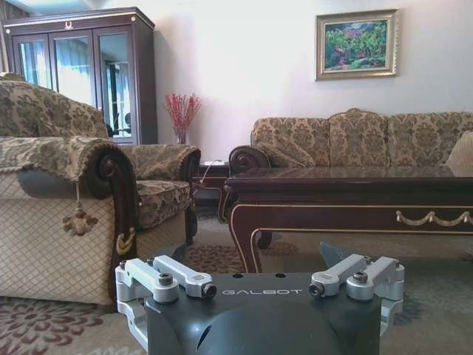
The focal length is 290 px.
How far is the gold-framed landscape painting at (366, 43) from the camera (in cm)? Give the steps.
Real span ≈ 77.2 cm
Endpoints: (317, 47), (398, 42)
Apparent span = √((398 - 317)² + (47 - 42)²) = 81 px
Distance = focal length × real span / apparent span = 290 × 77.2 / 81 = 276.4 cm
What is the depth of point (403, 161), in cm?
249.7
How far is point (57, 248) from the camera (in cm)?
108.4
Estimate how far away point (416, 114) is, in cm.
265.3
